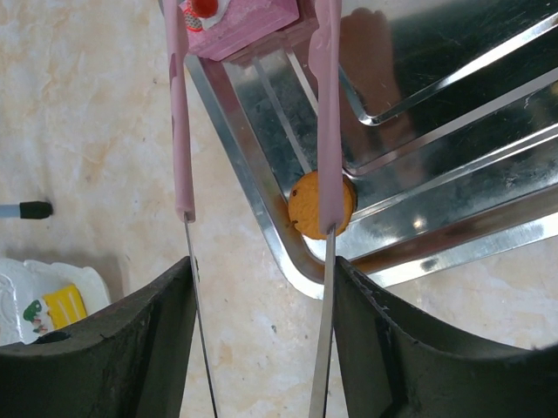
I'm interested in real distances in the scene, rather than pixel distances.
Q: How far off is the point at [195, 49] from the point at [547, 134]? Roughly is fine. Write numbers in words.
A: Nineteen centimetres.
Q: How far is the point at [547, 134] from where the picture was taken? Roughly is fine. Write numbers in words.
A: Seventeen centimetres.
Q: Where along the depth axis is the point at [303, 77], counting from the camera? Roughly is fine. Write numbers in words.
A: Twenty-three centimetres.
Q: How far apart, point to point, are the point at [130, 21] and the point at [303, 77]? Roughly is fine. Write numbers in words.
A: Sixteen centimetres.
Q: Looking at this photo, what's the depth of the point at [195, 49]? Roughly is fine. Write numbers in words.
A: Twenty-two centimetres.
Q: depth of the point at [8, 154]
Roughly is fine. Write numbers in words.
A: Forty-two centimetres.
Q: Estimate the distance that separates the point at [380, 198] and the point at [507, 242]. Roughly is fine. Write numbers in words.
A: Seven centimetres.
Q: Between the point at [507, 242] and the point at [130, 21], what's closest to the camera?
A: The point at [507, 242].
